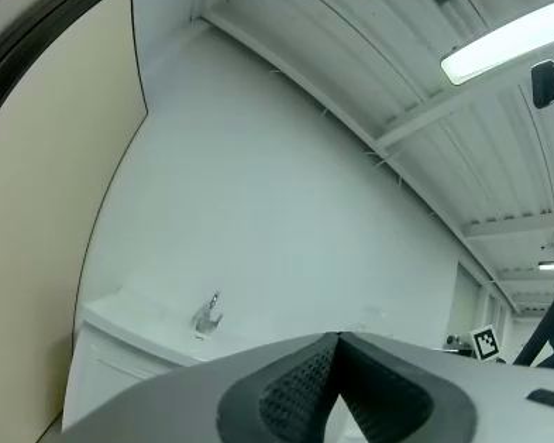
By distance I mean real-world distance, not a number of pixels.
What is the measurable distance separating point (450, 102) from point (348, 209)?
47.23 inches

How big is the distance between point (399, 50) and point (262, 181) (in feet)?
4.700

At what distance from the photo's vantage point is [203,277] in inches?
53.14

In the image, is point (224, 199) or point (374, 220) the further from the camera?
point (374, 220)

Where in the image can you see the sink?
[145,335]

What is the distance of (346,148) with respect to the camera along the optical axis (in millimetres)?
1922

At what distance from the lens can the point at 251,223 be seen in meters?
1.511

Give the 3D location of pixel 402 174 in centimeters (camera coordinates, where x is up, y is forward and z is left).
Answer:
(52.0, 194.5, -128.5)

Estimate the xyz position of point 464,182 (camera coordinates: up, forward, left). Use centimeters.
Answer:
(47.6, 176.9, -204.7)

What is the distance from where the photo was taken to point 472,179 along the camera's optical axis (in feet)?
5.445

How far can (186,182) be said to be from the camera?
1410 millimetres

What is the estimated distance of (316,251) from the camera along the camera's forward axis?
163.8 cm

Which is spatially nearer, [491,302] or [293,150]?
[293,150]

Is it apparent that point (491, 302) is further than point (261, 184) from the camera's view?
Yes

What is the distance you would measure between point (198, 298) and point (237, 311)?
26.3 centimetres

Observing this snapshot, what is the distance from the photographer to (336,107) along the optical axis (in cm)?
172.6

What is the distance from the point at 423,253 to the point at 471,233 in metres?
0.958

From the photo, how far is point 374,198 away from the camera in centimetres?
195.3
